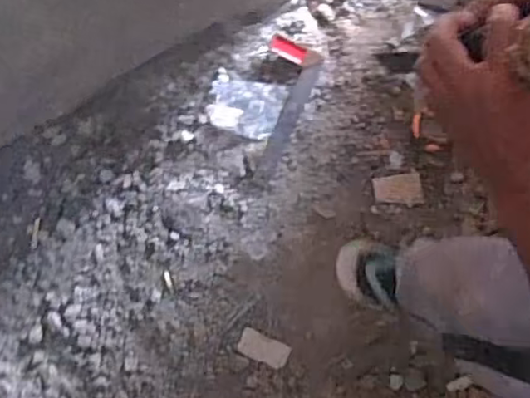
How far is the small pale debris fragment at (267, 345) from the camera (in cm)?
134.9
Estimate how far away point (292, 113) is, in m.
1.42
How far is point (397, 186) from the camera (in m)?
1.42
